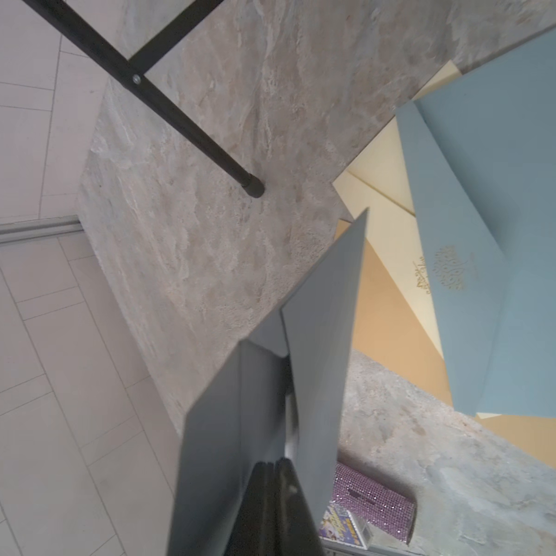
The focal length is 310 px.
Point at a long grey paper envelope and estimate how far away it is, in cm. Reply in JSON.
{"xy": [531, 126], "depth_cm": 18.9}
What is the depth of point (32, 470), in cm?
58.5
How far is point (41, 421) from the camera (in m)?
0.613
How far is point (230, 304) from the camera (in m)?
0.442
